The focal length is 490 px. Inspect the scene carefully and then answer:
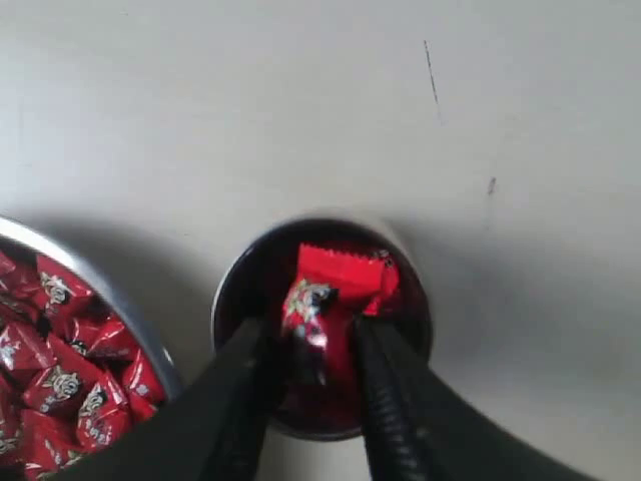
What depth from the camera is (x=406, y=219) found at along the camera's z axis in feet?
0.717

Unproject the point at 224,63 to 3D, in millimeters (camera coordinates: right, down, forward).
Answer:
(-43, -71, 226)

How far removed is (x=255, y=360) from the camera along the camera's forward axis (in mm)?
93

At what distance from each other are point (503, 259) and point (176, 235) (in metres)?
0.147

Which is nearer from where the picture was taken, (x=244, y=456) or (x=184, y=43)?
(x=244, y=456)

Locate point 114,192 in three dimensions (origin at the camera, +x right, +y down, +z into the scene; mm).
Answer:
(-95, -12, 232)

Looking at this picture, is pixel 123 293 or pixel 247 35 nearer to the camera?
pixel 123 293

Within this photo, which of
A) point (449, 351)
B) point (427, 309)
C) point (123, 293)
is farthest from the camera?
point (449, 351)

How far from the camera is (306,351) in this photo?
0.115 metres

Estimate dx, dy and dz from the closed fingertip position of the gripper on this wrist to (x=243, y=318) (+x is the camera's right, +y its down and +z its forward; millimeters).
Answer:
(-23, 0, 38)

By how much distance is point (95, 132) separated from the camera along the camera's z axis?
0.763 feet

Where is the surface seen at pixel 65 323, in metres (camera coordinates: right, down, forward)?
(-0.108, 0.044, 0.212)

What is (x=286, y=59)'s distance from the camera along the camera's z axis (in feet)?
0.733

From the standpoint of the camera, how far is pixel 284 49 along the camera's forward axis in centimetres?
22.4

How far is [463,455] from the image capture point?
65 millimetres

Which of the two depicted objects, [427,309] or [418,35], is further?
[418,35]

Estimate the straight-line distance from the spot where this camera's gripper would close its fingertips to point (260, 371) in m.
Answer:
0.024

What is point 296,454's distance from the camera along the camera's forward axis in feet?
0.732

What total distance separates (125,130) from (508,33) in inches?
6.95

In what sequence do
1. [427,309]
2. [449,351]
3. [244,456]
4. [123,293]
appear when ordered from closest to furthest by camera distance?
1. [244,456]
2. [427,309]
3. [123,293]
4. [449,351]

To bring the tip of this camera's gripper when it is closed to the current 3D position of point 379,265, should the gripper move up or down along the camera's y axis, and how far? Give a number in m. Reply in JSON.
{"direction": "up", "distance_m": 0.019}

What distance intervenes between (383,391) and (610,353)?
164 millimetres

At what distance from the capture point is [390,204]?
219 millimetres

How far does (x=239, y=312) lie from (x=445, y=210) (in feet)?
0.348

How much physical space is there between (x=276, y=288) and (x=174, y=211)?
0.089 m

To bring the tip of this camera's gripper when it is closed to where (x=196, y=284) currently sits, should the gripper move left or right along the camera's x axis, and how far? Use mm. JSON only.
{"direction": "left", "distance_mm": 56}

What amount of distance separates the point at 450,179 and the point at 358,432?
11.7 cm
